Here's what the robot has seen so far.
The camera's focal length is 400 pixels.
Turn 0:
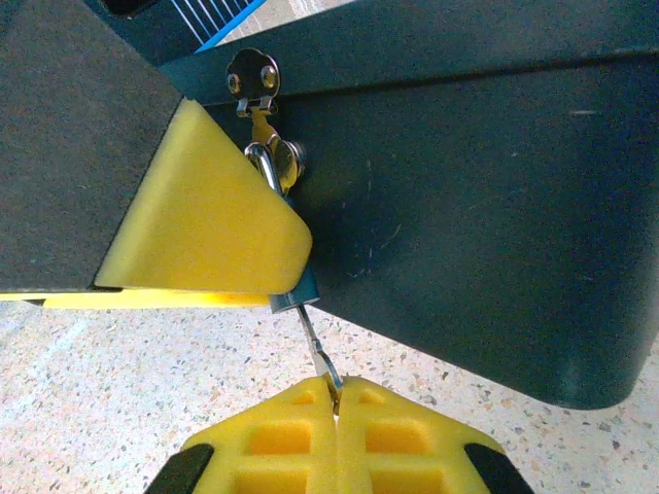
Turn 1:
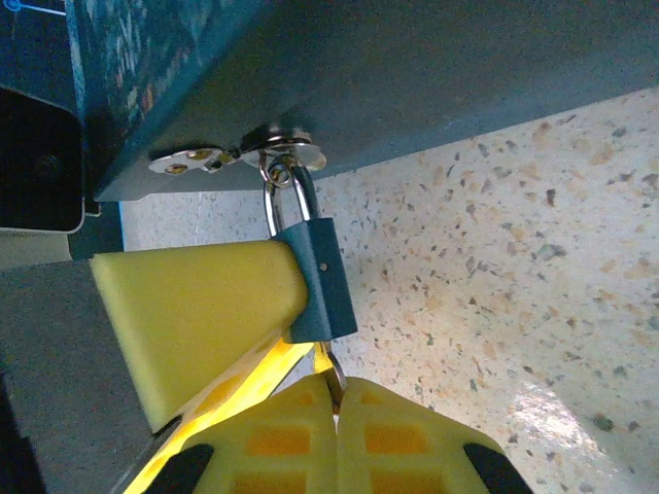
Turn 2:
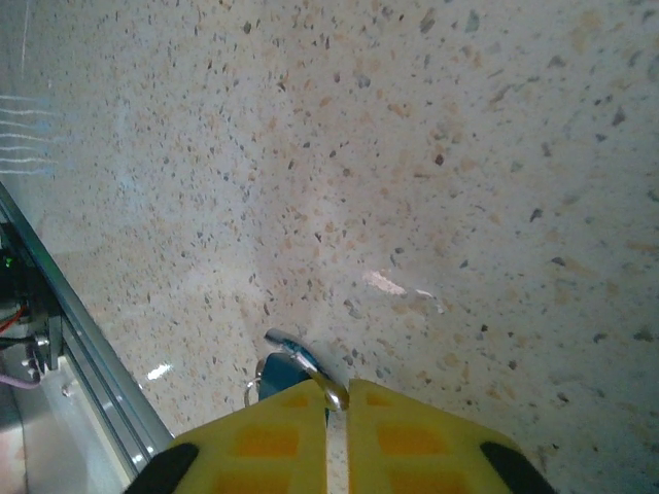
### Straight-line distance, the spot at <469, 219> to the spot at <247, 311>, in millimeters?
About 87 mm apart.

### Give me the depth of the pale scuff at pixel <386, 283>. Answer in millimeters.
Roughly 97 mm from the viewpoint.

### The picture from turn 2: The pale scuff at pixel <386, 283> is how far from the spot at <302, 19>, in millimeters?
It comes to 72 mm.

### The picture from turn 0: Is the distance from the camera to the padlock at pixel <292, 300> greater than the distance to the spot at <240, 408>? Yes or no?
no

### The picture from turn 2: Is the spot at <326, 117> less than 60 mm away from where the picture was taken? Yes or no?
no

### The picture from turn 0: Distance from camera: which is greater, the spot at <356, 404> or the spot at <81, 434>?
The spot at <81, 434> is farther.

